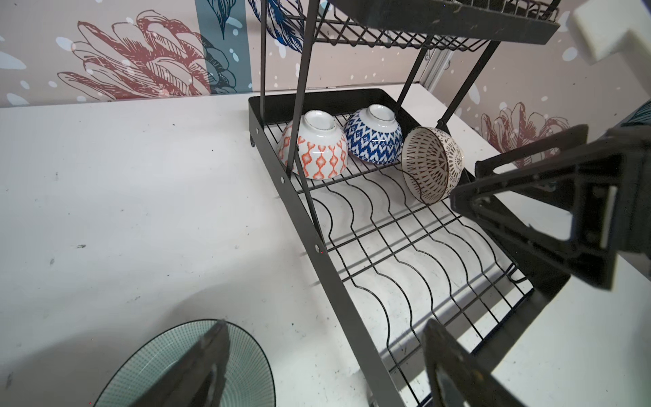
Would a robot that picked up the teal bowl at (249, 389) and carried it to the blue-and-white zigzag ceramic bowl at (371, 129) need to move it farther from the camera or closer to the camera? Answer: farther
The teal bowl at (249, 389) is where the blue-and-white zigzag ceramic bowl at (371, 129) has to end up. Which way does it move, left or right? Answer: left
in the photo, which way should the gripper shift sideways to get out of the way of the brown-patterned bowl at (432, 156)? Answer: left
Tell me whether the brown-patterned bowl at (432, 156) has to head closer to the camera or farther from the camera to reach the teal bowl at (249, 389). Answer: closer
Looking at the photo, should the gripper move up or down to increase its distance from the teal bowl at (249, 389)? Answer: up
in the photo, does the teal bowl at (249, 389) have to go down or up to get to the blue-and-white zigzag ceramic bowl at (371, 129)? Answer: up
